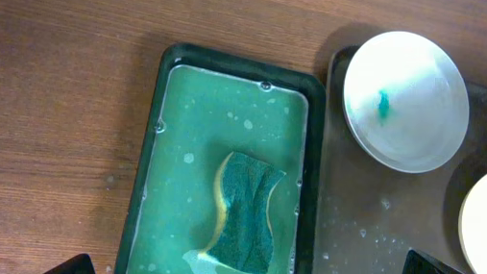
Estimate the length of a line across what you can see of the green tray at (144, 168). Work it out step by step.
Real size ≈ 19.7 cm
Edge pixels: (136, 177), (317, 194)
Size in the image = sqrt((317 - 136)^2 + (194 - 177)^2) = 182 px
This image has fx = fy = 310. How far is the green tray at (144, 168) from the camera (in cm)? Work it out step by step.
Depth = focal length * real size / size in the image = 310 * 19.7 / 182 = 33.6 cm
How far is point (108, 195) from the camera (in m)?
0.321
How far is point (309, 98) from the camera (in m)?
0.391
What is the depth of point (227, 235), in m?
0.314
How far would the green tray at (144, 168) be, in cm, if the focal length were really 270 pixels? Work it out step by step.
Depth = focal length * real size / size in the image = 270 * 19.7 / 182 = 29.2 cm
